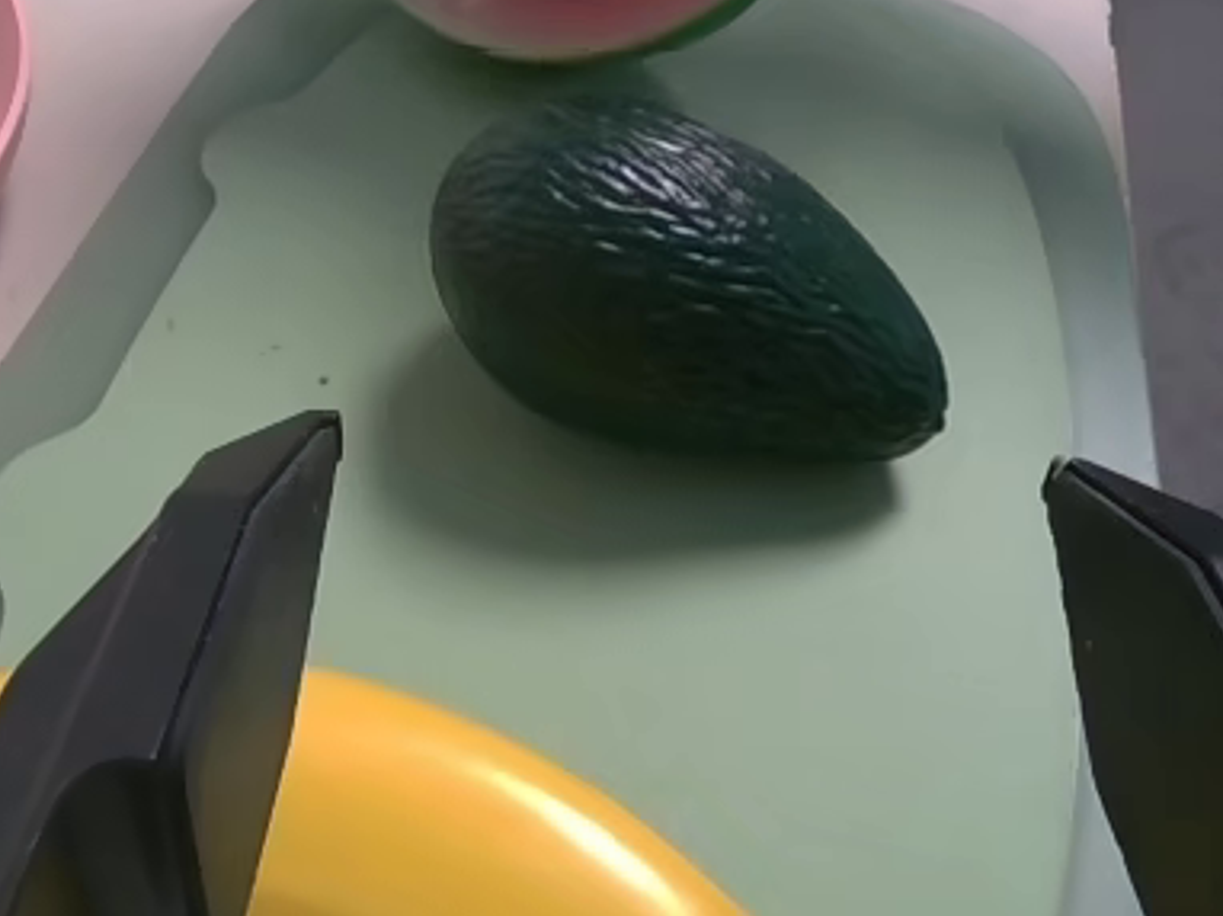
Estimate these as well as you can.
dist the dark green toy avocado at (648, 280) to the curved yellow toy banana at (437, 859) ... 10.2 cm
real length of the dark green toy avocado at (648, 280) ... 9.7 cm
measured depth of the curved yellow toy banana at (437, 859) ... 15.6 cm
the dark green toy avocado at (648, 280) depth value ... 21.5 cm
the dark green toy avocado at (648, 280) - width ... 5.7 cm
